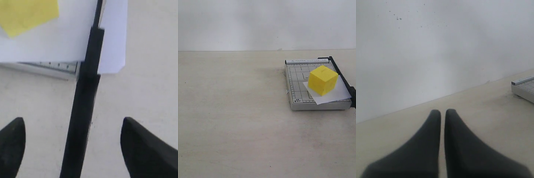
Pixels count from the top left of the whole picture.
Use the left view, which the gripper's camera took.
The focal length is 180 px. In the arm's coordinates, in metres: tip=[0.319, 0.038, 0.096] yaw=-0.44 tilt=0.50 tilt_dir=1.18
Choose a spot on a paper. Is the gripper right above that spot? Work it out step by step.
Paper: at (49, 41)
Where the gripper would land: (74, 119)
Offset right in the image ≈ -0.028 m
Offset up in the image ≈ 0.087 m
Image right, in the arm's axes = (cos(yaw), sin(yaw)) = (cos(-0.44), sin(-0.44)) = (0.905, -0.426)
Image up, in the arm's axes = (-sin(yaw), cos(yaw)) = (0.426, 0.905)
Move = offset right × image right + offset up × image up = -0.028 × (0.905, -0.426) + 0.087 × (0.426, 0.905) = (0.012, 0.091) m
New position = tip + move = (0.319, 0.038) + (0.012, 0.091) = (0.331, 0.129) m
Distance to move = √(0.012² + 0.091²) = 0.092 m
Lined up (within 0.02 m)? 0.092 ≥ 0.02, so no
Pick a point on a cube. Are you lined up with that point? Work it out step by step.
Cube: at (21, 15)
Where the gripper would land: (74, 119)
Offset right in the image ≈ -0.053 m
Offset up in the image ≈ 0.103 m
Image right, in the arm's axes = (cos(yaw), sin(yaw)) = (cos(-0.44), sin(-0.44)) = (0.905, -0.426)
Image up, in the arm's axes = (-sin(yaw), cos(yaw)) = (0.426, 0.905)
Move = offset right × image right + offset up × image up = -0.053 × (0.905, -0.426) + 0.103 × (0.426, 0.905) = (-0.004, 0.116) m
New position = tip + move = (0.319, 0.038) + (-0.004, 0.116) = (0.315, 0.154) m
Distance to move = √((-0.004)² + 0.116²) = 0.116 m
Lined up (within 0.02 m)? 0.116 ≥ 0.02, so no
